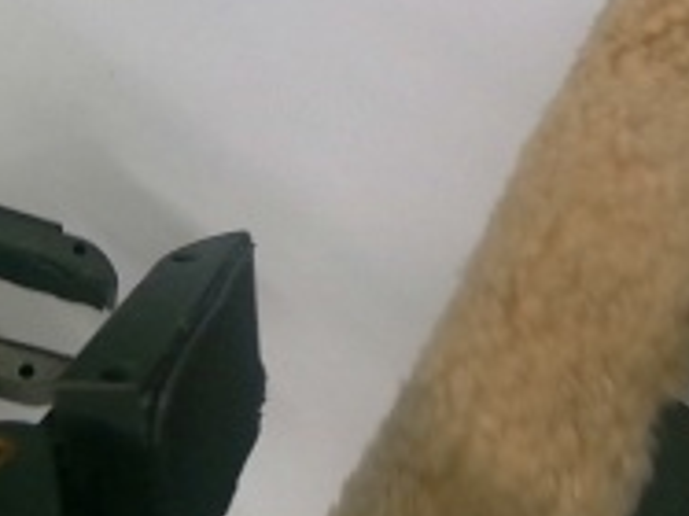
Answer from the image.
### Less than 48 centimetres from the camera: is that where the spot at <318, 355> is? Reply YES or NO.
YES

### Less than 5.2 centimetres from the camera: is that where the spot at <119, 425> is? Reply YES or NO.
NO

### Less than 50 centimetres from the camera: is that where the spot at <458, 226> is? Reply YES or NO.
YES

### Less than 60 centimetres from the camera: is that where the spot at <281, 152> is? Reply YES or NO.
YES

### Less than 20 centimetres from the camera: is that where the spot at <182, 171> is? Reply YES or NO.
NO

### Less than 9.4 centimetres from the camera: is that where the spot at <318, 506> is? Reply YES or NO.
NO

